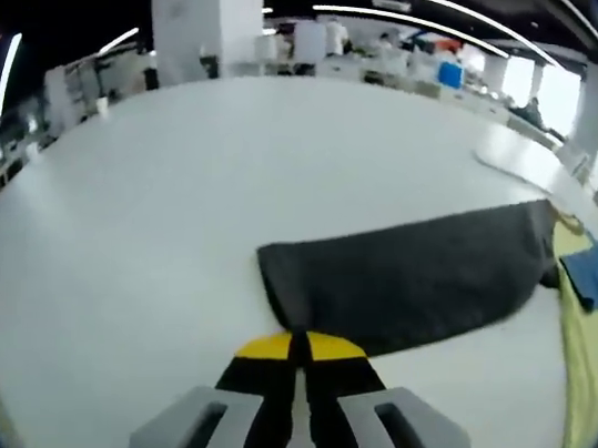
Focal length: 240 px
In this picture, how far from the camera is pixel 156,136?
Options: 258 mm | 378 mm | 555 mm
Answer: 378 mm
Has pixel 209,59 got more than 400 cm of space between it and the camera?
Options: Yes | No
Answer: No
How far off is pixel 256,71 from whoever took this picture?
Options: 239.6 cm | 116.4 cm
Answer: 239.6 cm
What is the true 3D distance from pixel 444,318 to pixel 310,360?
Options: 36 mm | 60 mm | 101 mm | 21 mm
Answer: 101 mm
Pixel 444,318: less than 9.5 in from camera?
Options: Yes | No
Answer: Yes
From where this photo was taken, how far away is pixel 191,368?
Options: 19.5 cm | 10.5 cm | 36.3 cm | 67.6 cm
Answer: 10.5 cm
